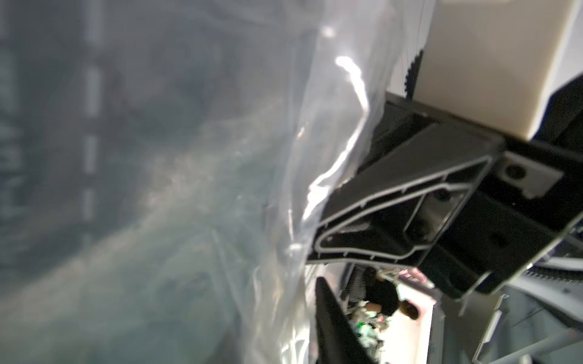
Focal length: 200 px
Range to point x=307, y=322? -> It's about 9.4 centimetres away.
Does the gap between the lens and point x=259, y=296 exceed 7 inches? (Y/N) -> N
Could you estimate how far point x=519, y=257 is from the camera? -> Estimated at 8.1 centimetres.
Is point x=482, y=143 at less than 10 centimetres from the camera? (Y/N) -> Y
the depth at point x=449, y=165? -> Maybe 7.3 centimetres.
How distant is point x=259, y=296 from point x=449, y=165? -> Around 9.5 centimetres, point to point.
